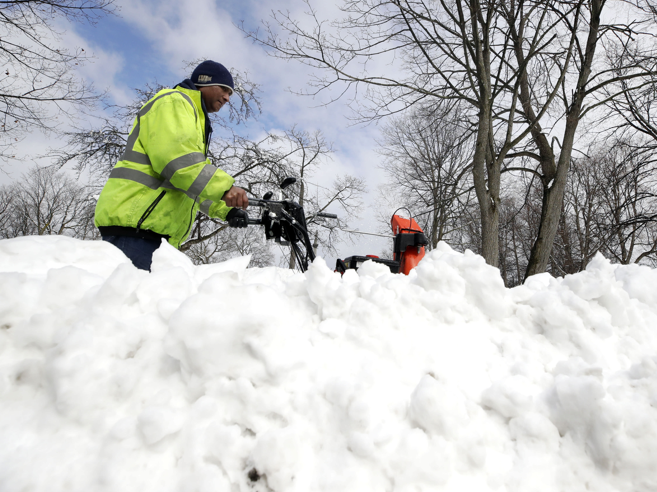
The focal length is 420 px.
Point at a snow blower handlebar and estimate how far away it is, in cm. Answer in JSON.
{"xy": [287, 226], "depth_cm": 231.3}
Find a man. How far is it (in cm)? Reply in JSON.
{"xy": [170, 170], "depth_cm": 183.0}
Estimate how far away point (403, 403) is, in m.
1.08
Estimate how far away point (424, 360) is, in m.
1.19
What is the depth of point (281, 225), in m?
2.32
